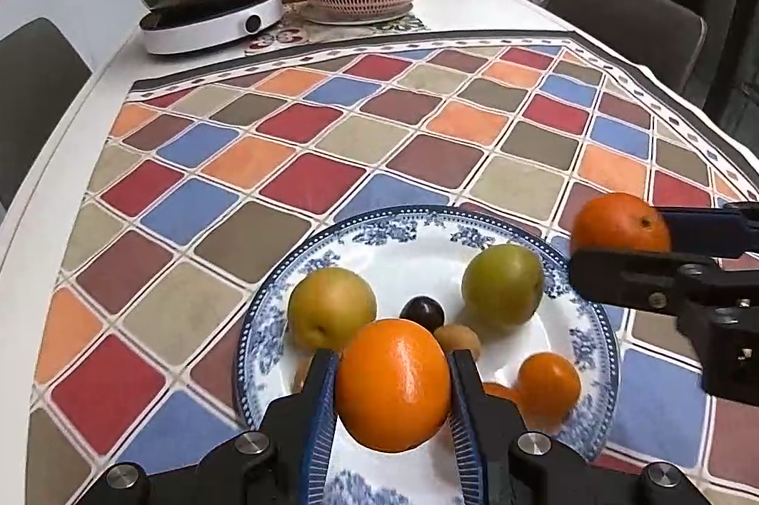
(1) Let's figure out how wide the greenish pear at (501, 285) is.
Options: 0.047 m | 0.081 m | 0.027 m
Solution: 0.047 m
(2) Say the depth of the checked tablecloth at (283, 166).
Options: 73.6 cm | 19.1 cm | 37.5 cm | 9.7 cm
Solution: 37.5 cm
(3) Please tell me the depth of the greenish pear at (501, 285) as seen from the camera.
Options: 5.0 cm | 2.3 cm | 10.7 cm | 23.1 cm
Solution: 23.1 cm
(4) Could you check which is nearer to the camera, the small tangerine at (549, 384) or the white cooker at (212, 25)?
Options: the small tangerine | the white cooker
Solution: the small tangerine
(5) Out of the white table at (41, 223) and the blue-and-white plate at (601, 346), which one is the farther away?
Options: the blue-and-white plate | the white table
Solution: the white table
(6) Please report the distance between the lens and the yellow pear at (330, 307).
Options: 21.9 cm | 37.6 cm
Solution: 21.9 cm
